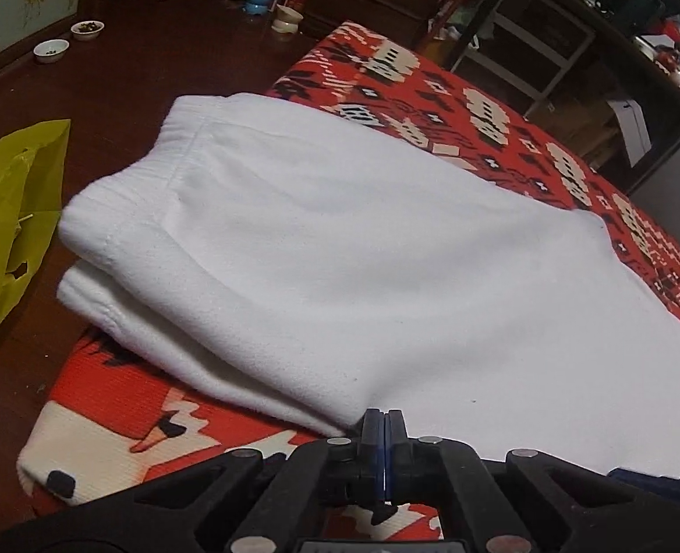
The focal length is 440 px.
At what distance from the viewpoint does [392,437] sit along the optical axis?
0.391 ft

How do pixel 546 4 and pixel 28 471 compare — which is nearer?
pixel 28 471

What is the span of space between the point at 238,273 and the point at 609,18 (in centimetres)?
177.0

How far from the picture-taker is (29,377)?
0.544 metres

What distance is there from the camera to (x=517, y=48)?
164.7cm

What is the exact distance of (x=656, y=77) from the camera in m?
1.248

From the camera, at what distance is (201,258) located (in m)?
0.167

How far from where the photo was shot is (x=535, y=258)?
282 mm

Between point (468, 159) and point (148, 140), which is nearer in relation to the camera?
point (468, 159)

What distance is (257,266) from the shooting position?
17.8cm

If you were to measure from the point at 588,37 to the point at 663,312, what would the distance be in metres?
1.770

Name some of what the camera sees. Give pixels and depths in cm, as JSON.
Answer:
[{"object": "white garment", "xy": [383, 264], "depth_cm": 21.2}, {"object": "red patterned blanket", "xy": [500, 124], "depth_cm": 46.9}]

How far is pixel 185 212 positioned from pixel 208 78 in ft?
4.077

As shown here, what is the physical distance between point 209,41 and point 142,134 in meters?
0.645

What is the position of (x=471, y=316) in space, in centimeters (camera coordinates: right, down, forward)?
(6.9, 2.1, 22.0)

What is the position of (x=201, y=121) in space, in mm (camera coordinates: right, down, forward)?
(-74, -82, 211)

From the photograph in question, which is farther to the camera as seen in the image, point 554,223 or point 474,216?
point 554,223

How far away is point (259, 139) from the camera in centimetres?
22.1
